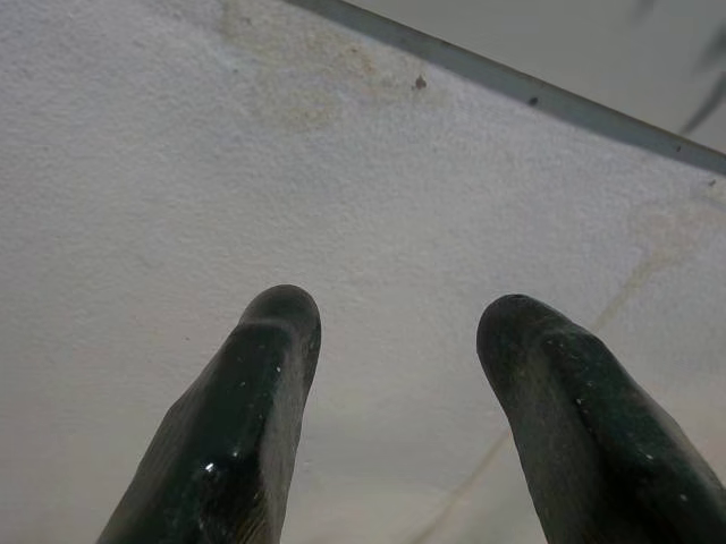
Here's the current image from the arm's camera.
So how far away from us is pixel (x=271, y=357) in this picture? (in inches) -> I'd estimate 2.7 in.
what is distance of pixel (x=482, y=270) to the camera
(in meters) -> 0.270 m.
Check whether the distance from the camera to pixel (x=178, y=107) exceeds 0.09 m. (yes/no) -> yes
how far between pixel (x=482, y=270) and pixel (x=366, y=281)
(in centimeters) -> The distance is about 6.9 cm.
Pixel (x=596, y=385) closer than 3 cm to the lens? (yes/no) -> no
